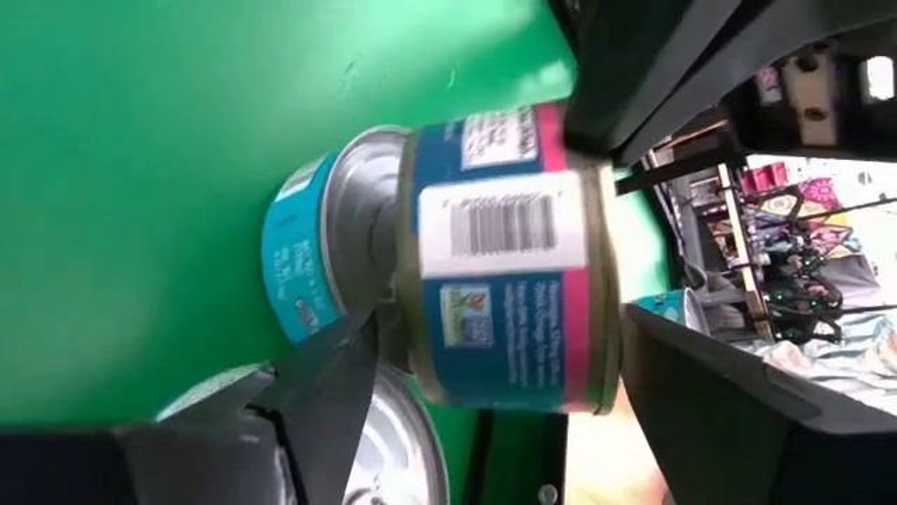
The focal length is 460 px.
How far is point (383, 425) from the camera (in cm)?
11.6
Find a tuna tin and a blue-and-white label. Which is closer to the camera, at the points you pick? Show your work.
Tuna tin: at (509, 282), depth ≈ 8.9 cm
Blue-and-white label: at (295, 271), depth ≈ 12.4 cm
Comparison: 8.9 < 12.4
Closer to the camera: tuna tin
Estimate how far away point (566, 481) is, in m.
0.172
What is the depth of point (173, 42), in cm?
12.6
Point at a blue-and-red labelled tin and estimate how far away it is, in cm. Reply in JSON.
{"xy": [677, 303], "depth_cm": 28.1}
